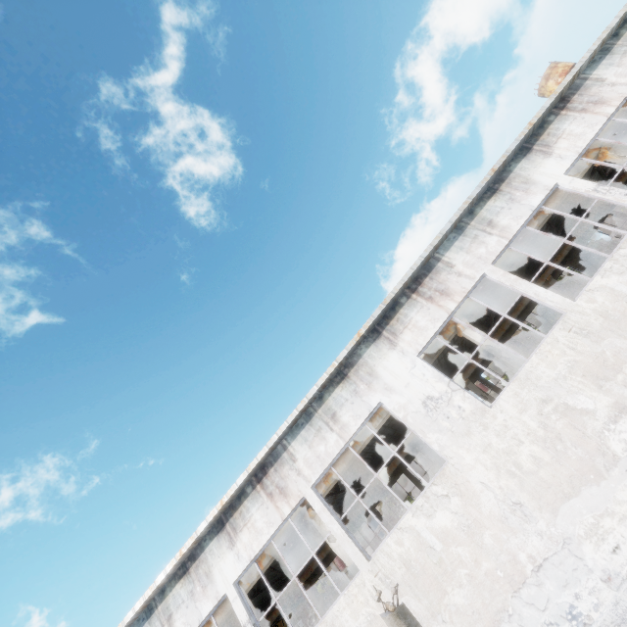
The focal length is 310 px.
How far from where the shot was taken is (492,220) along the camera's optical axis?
450 inches

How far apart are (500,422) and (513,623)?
456cm

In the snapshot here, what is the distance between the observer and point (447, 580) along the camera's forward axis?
825 centimetres

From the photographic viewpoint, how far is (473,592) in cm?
796

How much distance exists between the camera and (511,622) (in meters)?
7.48

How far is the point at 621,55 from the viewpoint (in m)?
11.7

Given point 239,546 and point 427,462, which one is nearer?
point 239,546

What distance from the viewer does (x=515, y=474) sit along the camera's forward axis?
847 centimetres

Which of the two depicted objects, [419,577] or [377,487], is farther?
[377,487]

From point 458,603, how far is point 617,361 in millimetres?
7616

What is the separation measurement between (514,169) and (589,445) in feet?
31.4

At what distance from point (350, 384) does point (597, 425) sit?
6852mm

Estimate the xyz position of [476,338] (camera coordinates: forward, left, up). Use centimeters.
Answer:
(1286, -669, -102)

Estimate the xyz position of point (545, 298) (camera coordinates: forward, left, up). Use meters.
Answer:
(9.77, -7.22, 0.47)

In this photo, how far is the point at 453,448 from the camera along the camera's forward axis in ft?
30.5

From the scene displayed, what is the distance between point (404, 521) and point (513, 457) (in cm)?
360

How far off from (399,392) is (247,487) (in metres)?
6.58

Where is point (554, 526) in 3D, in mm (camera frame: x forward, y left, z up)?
(7785, -5997, -5291)

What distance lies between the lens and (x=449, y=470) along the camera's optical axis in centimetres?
913

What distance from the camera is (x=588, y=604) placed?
7090 mm

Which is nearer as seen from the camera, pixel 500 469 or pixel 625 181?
pixel 500 469

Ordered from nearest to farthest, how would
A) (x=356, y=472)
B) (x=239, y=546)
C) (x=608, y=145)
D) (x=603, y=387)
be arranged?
(x=603, y=387) < (x=239, y=546) < (x=608, y=145) < (x=356, y=472)

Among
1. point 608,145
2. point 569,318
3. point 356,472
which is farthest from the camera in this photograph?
point 356,472
